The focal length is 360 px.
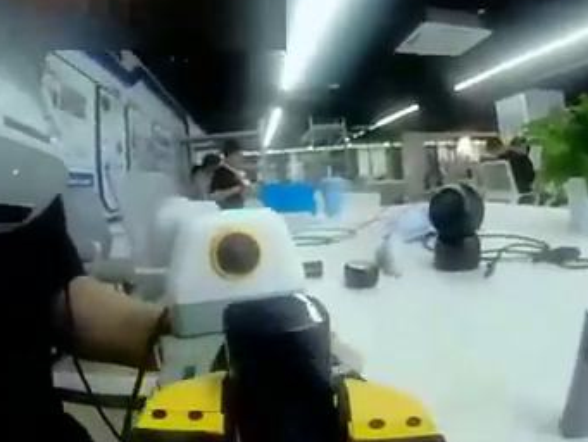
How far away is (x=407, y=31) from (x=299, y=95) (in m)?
2.243

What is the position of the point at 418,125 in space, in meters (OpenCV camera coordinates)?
(1.827, -1.399, 5.025)

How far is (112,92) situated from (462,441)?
3.384 m

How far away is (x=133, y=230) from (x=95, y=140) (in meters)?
1.816

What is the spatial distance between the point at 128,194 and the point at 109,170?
1.857 m

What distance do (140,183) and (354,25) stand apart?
3.292 metres

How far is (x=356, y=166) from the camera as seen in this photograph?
17.451 ft

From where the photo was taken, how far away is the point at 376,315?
40.0 cm

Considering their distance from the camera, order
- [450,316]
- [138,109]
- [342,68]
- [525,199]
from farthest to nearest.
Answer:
[342,68]
[138,109]
[525,199]
[450,316]

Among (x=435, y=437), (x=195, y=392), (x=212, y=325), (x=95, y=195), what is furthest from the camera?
(x=95, y=195)

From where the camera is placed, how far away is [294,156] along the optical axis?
5.449 metres

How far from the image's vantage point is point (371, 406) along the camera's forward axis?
0.086 metres

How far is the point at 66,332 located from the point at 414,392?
326mm

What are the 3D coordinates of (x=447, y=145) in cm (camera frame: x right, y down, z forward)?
(223.0, -107.7, 489.8)

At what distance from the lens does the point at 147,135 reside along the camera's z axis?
3.691 meters

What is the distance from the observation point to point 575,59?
313.8 centimetres

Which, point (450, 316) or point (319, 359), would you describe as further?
point (450, 316)

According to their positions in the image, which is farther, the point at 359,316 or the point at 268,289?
the point at 359,316

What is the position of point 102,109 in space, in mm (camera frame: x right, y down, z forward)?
(-1580, -897, 2605)

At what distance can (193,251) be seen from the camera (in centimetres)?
18.7

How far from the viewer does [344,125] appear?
527.8 cm

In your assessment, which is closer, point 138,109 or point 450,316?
point 450,316

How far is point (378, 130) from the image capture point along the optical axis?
519.2cm
